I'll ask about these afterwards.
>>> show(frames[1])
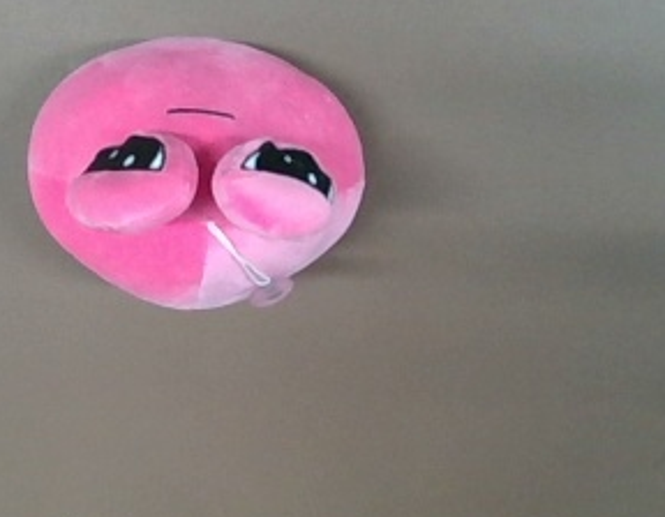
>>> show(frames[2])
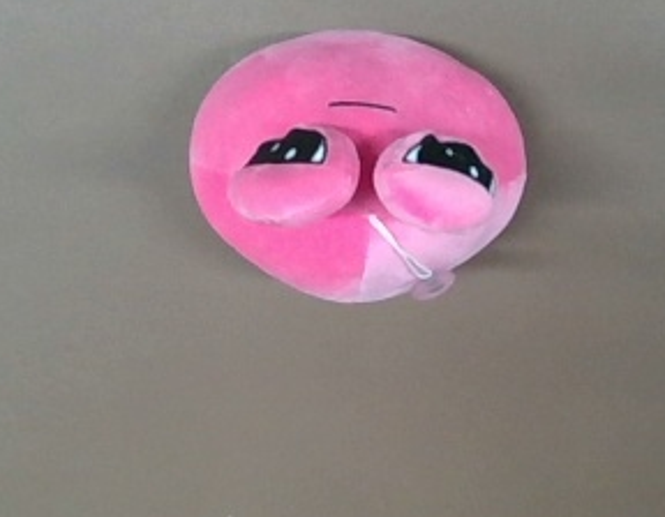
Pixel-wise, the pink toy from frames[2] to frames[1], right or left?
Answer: left
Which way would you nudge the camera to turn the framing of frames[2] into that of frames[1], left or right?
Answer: right
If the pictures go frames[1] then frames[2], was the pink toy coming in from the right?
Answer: no
